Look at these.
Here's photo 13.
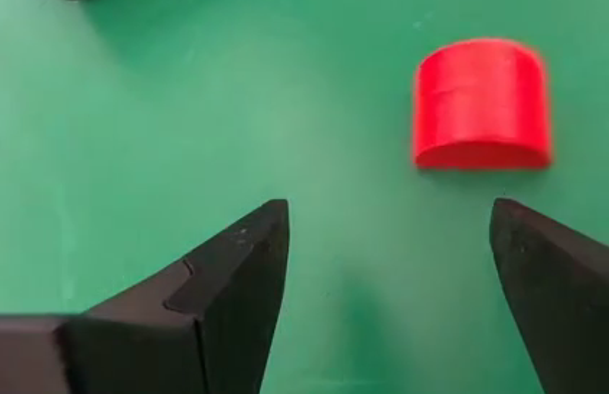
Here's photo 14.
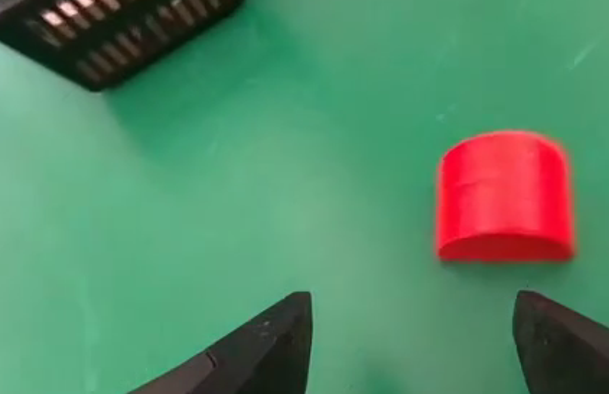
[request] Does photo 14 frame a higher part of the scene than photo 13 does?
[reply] yes
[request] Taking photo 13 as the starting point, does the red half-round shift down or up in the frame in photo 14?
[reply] down
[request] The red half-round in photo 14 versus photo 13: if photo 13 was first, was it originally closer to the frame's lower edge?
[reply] no
